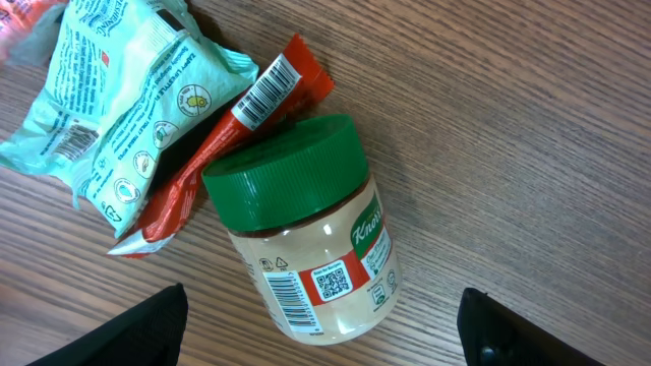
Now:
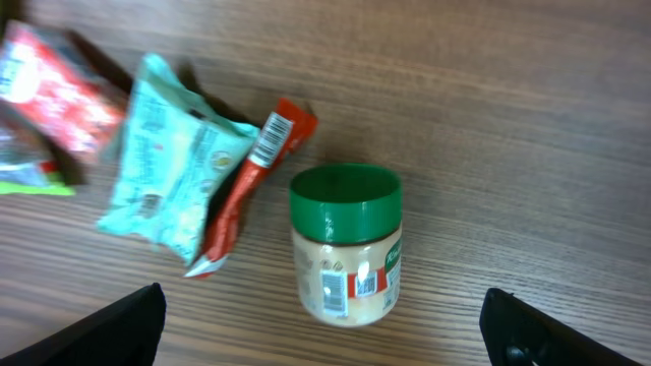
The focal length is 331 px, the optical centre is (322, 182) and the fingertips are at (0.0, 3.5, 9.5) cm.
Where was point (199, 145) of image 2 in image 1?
[164, 68]
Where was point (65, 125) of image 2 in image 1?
out of view
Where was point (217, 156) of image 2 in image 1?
[189, 90]
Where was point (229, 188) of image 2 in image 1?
[196, 148]
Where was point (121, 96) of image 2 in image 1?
out of view
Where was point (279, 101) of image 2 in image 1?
[292, 39]
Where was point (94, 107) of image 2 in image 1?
out of view
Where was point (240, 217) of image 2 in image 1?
[200, 187]
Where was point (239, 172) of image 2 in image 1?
[215, 127]
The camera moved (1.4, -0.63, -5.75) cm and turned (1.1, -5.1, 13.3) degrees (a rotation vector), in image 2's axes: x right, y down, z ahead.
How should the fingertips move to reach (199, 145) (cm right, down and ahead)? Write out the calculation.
In image 1: (164, 68)
Lens distortion: small
Corrected for the turn = (164, 68) rotated by (-1.1, 5.1, -13.3) degrees = (179, 114)
Parallax in y = 114 - 145 = -31 px
Pixels from centre = 114 - 182 = -68 px
Depth = (focal length * move down - pixels from centre * move ahead) / parallax = (331 * (-0.63) - (-68) * (-5.75)) / (-31) = (-208.53 - 391) / (-31) = -599.53 / (-31) = 19.3 cm
Right of the camera = (x - centre x) * depth / focal length = (199 - 322) * 19.3 / 331 = -7.2 cm
Down from the camera = (y - centre y) * depth / focal length = (145 - 182) * 19.3 / 331 = -2.2 cm
From the fingertips = (right, down, depth) - fingertips = (-7.2, -2.2, 19.3) - (0.0, 3.5, 9.5) = (-7.2, -5.7, 9.8) cm
Between the fingers? no
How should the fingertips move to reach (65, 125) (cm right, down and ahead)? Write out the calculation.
In image 1: out of view, so can't triangulate
Estimated depth ~ 19.6 cm
Right of the camera ~ -15.4 cm
Down from the camera ~ -3.4 cm
From the fingertips = (right, down, depth) - fingertips = (-15.4, -3.4, 19.6) - (0.0, 3.5, 9.5) = (-15.4, -6.9, 10.1) cm
Between the fingers? no
